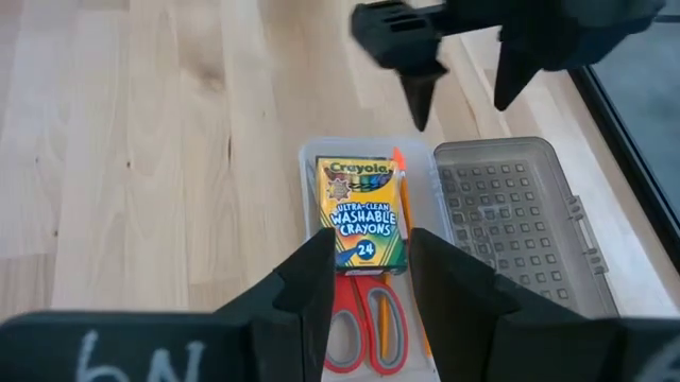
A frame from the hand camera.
axial distance tip to the red-handled scissors near (359,288) - 15 cm
Own-frame vertical end effector shift toward the red-handled scissors near (359,288) - Down
